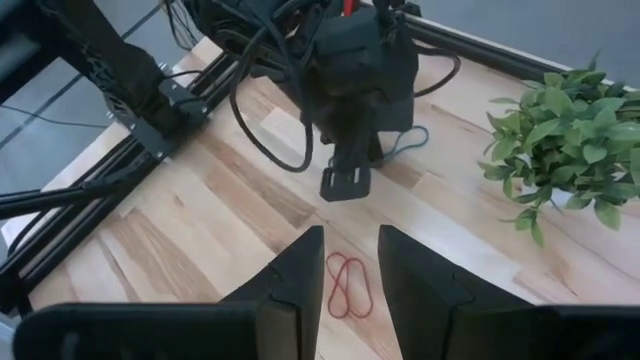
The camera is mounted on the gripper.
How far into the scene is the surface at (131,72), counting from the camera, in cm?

About 44.5 centimetres.

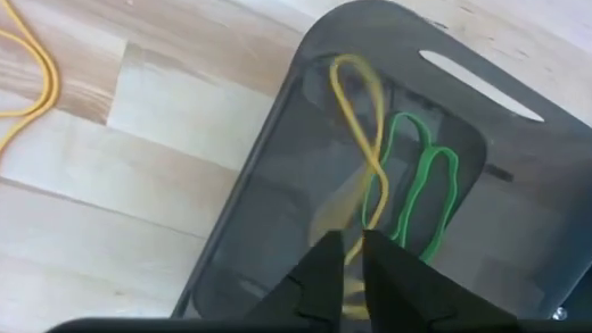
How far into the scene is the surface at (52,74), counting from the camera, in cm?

About 18.6 centimetres.

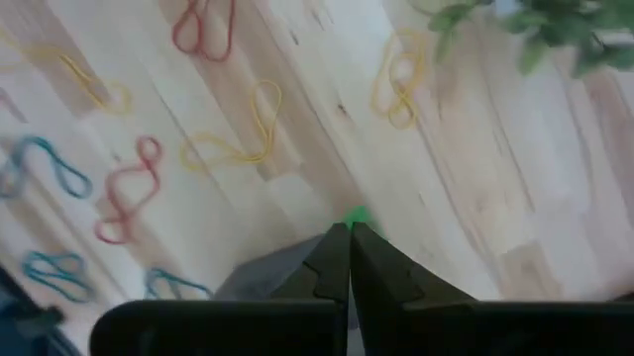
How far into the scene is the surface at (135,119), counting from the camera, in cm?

About 31.6 centimetres.

